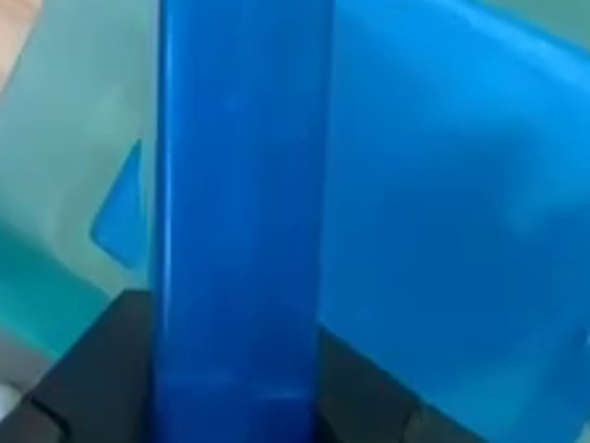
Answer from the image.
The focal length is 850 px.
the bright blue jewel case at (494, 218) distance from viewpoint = 29.6 cm
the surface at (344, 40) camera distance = 30.3 cm
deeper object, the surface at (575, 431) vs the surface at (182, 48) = the surface at (575, 431)
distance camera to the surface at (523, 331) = 29.8 cm
